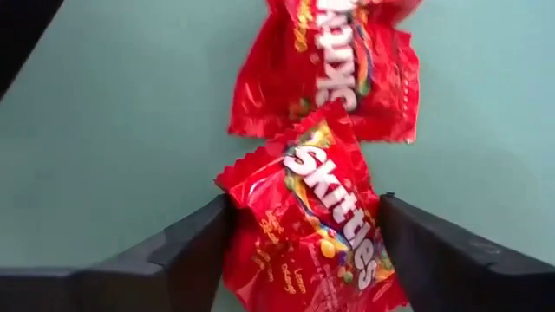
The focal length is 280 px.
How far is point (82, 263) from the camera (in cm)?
10.6
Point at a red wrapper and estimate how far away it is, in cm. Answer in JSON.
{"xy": [307, 264], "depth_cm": 8.8}
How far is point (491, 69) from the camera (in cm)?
11.4
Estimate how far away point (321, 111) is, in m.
0.099
